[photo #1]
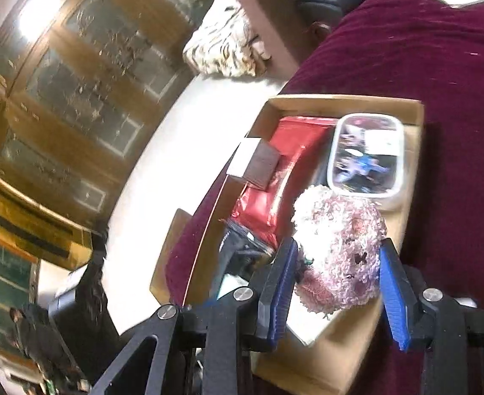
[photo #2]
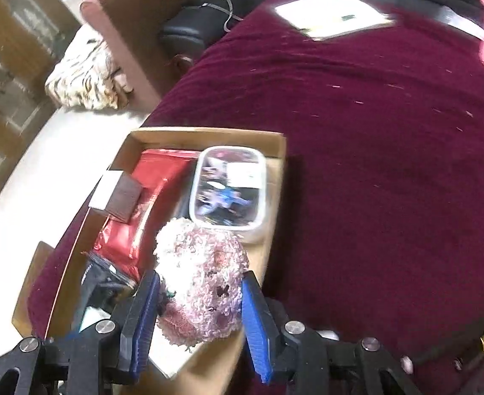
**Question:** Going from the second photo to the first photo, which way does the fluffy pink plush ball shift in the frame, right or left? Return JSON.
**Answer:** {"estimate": "right"}

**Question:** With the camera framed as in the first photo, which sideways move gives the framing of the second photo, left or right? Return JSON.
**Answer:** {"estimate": "right"}

